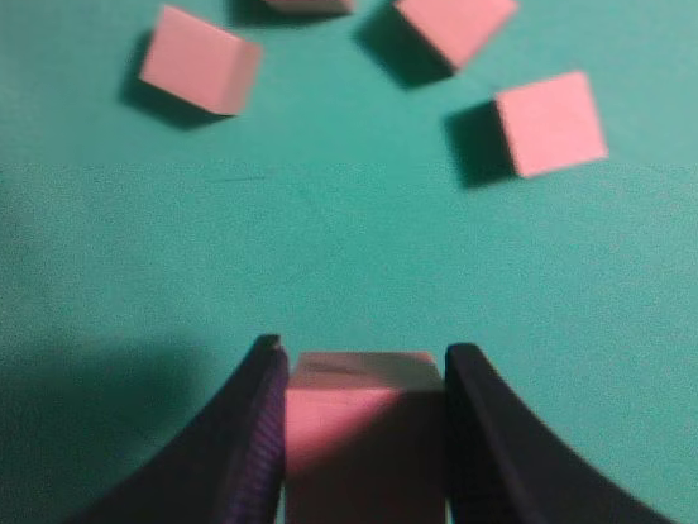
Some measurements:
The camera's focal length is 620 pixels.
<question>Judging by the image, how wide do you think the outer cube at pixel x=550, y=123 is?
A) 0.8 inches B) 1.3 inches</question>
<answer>B</answer>
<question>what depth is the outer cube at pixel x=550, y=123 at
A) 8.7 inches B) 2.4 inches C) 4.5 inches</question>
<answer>A</answer>
